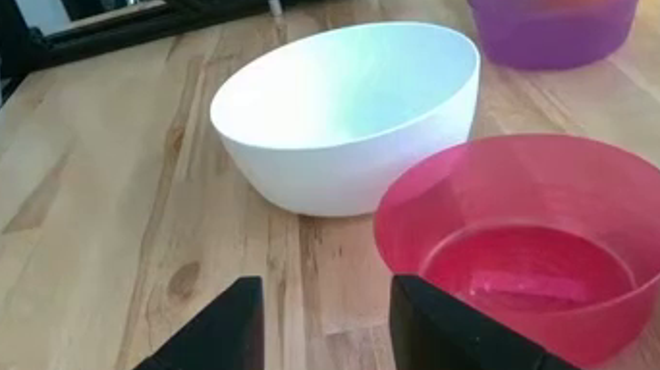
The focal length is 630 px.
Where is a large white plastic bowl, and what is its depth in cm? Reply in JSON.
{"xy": [352, 103], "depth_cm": 43.0}
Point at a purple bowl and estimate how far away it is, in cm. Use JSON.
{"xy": [554, 6], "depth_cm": 43.2}
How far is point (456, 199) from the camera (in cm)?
30.6
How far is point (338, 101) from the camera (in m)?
0.432
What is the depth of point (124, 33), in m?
0.721
